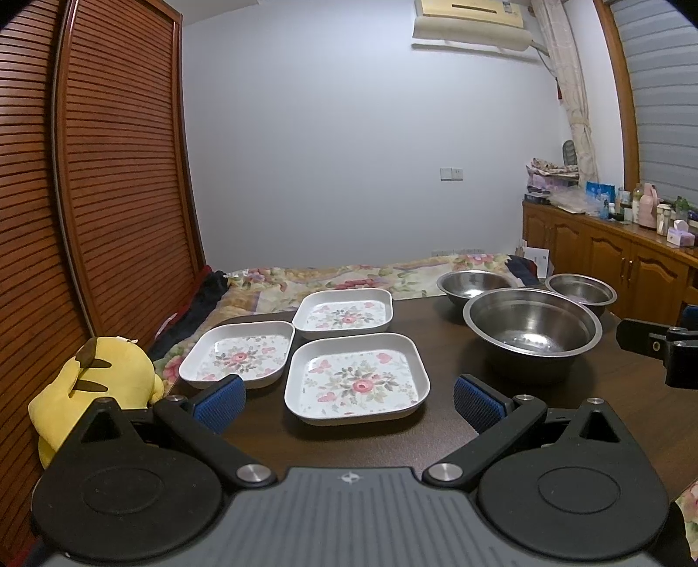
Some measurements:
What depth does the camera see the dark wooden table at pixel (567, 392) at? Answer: 0.9 ft.
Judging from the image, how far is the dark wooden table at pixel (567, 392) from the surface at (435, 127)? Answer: 7.0 ft.
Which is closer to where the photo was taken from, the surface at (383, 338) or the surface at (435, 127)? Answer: The surface at (383, 338).
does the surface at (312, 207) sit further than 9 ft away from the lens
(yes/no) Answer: No.
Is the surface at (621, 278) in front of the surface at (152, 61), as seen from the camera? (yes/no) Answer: No.
